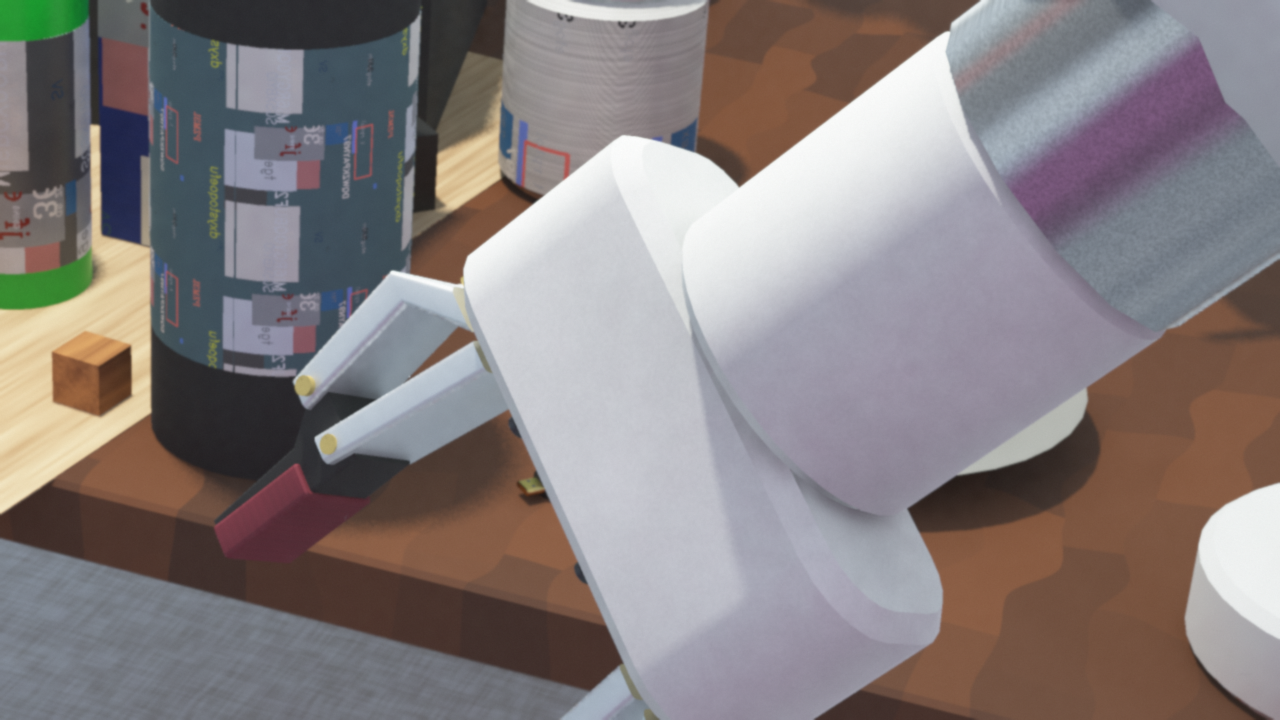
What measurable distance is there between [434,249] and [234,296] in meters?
0.213

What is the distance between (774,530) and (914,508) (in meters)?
0.448

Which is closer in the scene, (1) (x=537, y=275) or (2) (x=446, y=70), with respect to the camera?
(1) (x=537, y=275)

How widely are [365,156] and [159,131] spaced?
0.224ft

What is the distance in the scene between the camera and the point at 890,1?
4.691 feet

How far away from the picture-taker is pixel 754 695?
1.742 ft

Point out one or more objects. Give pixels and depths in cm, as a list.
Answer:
- block [92, 373]: 97.2 cm

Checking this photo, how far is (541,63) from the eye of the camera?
1139 millimetres

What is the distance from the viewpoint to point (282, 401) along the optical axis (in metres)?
0.933

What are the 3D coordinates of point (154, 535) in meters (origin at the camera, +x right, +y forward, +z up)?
(-0.161, 0.932, -0.058)

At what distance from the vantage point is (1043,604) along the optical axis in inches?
36.00

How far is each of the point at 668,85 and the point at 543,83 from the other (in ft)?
0.167

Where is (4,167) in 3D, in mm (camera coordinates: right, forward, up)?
(-231, 1019, 70)

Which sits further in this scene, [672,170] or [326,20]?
[326,20]

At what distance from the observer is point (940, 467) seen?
530mm

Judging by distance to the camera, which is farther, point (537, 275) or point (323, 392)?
point (323, 392)

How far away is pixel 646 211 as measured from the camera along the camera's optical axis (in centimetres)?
54.9

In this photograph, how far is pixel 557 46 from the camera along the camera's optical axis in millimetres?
1132
